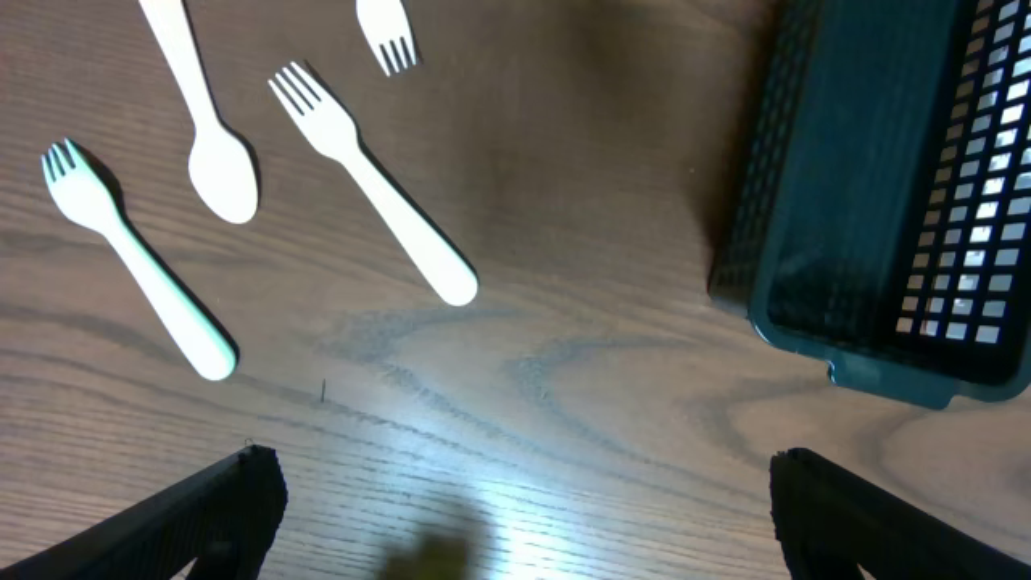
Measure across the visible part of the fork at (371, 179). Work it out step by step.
Real size: about 16.8 cm
Edge pixels: (281, 69), (470, 300)
Size in the image = sqrt((470 - 281)^2 + (300 - 69)^2) = 298 px
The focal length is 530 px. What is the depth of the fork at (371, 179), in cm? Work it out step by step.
Depth = focal length * real size / size in the image = 530 * 16.8 / 298 = 29.9 cm
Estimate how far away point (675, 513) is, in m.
0.303
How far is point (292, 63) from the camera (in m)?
0.292
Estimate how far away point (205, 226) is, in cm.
29.2
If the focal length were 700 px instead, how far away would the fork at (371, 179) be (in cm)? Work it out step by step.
Depth = focal length * real size / size in the image = 700 * 16.8 / 298 = 39.5 cm
